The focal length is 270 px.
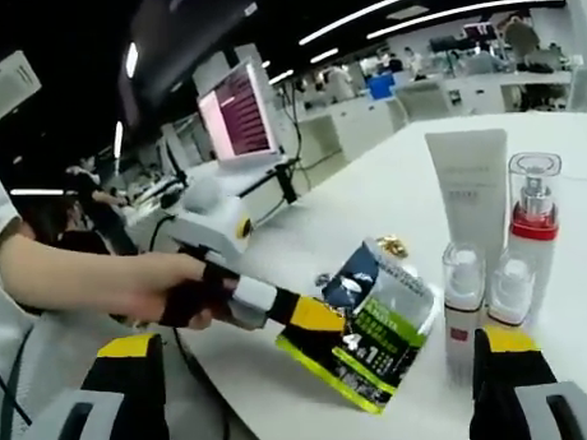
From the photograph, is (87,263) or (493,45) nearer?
(87,263)

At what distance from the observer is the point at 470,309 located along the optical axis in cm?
14.8

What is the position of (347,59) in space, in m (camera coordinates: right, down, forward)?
(1.144, -3.599, 5.192)

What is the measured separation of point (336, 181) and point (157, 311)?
61.3 cm

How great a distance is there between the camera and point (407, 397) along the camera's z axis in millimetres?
184

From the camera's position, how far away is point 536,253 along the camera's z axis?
12.4 centimetres

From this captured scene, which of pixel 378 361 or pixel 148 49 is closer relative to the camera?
pixel 378 361

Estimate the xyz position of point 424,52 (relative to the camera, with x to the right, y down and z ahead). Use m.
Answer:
(2.742, -3.635, 4.519)

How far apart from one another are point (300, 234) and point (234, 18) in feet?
1.482

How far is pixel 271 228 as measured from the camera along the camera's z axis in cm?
63.4

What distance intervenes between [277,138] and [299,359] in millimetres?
485

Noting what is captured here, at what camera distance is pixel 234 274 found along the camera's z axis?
0.220 meters

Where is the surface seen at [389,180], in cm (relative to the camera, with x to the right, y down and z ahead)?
(22.8, -9.4, 61.0)

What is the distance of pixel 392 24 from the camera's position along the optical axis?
4.594m

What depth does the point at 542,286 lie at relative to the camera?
0.431ft

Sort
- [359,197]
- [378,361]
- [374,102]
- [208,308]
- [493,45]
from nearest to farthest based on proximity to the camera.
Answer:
[378,361]
[208,308]
[359,197]
[374,102]
[493,45]

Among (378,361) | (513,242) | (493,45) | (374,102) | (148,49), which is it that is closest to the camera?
(513,242)

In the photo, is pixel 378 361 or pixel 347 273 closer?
pixel 378 361

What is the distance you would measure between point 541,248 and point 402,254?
0.241 meters

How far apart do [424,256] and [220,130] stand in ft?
2.137

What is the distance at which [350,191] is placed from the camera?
64.2 centimetres

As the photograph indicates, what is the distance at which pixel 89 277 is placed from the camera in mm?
207

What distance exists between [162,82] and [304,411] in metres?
0.877
